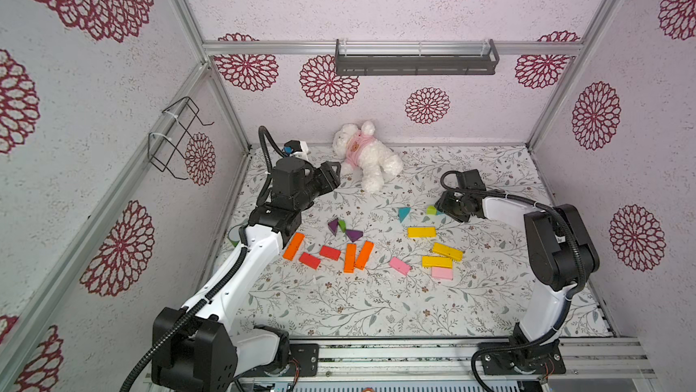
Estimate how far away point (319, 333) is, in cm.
79.7
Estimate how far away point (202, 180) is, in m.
0.987
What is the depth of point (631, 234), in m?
0.809
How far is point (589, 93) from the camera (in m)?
0.962
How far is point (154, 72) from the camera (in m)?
0.767
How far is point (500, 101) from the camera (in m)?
1.129
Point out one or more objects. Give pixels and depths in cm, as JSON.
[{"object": "left teal triangle block", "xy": [403, 211], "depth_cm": 103.1}, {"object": "magenta pink block", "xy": [396, 264], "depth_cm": 91.3}, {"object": "lower yellow long block", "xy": [426, 261], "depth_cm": 91.8}, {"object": "white teddy bear pink shirt", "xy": [358, 148], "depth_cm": 111.2}, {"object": "right purple triangle block", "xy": [353, 235], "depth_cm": 97.2}]
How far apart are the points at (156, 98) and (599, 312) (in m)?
1.319
